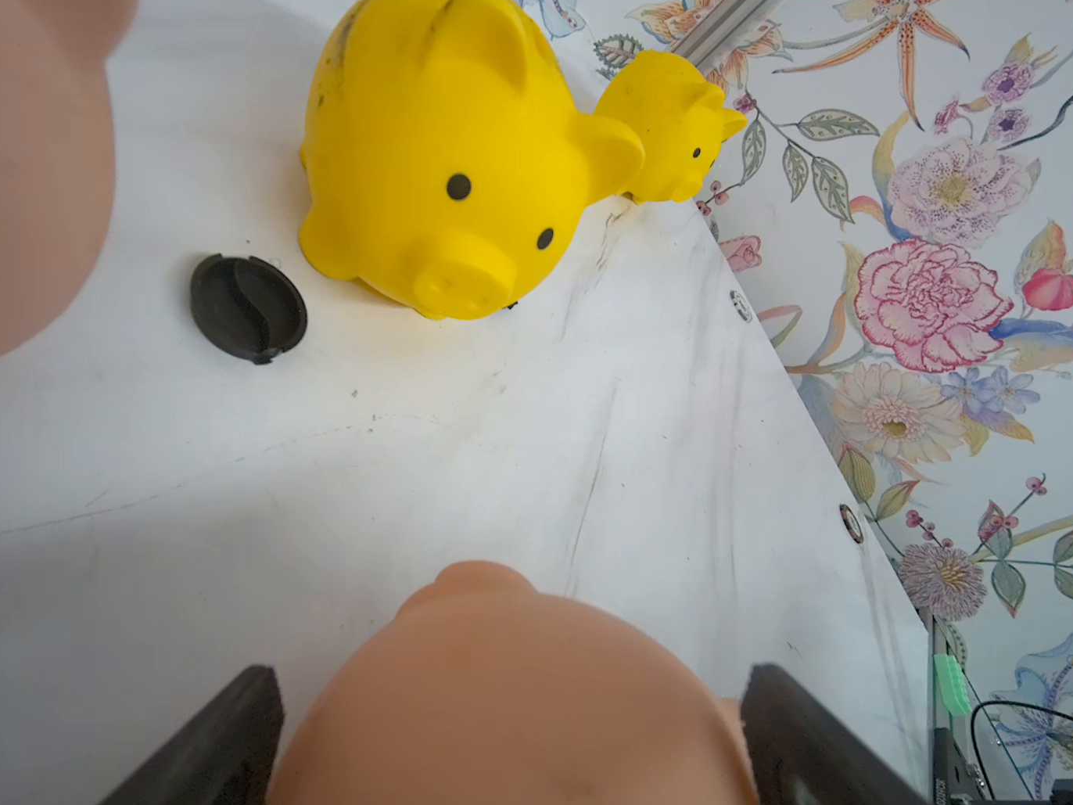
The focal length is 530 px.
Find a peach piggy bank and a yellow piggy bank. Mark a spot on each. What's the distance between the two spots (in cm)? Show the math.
Peach piggy bank: pixel (570, 789), depth ≈ 7.3 cm
Yellow piggy bank: pixel (658, 98), depth ≈ 42.2 cm
Offset in the image plane ≈ 29.8 cm
Depth offset = 42.2 - 7.3 = 34.9 cm
Straight-line distance = sqrt(offset in the image plane^2 + depth offset^2) = sqrt(29.8^2 + 34.9^2) = 45.9 cm
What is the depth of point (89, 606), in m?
0.117
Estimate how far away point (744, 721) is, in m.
0.097
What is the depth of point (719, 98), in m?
0.417
